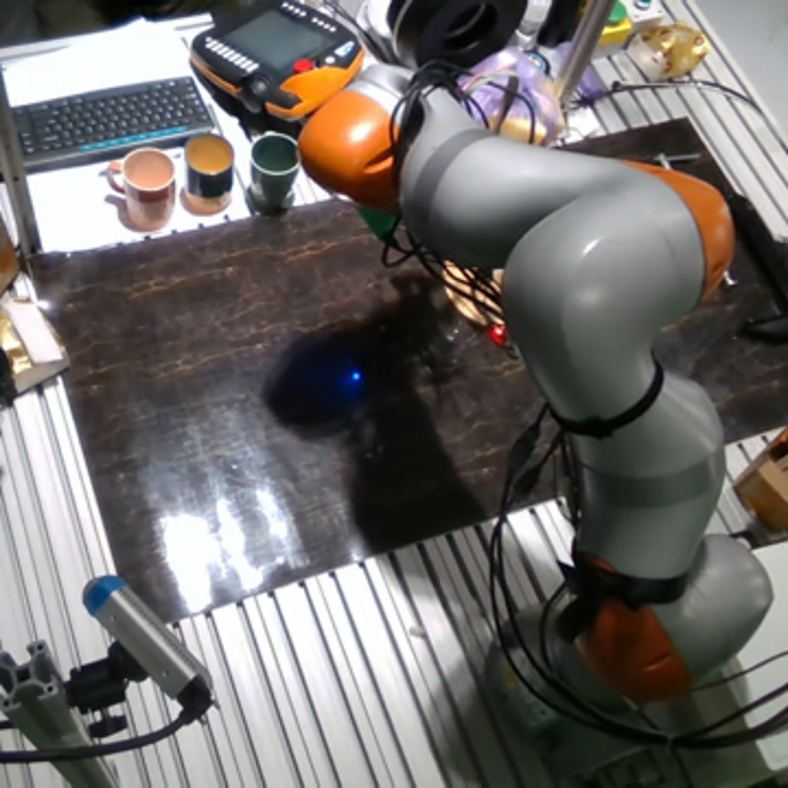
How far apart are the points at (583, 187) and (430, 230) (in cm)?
15.8
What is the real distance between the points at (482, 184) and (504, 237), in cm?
5.4
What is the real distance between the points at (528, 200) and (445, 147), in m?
0.107
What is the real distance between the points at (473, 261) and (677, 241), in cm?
22.0
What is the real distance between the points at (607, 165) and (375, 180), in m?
0.289
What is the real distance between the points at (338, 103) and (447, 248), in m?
0.246
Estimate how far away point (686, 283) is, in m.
0.826
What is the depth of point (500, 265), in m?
0.984
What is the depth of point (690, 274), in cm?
82.5
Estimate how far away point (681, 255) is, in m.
0.816
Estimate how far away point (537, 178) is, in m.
0.928
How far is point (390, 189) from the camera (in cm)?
114.9
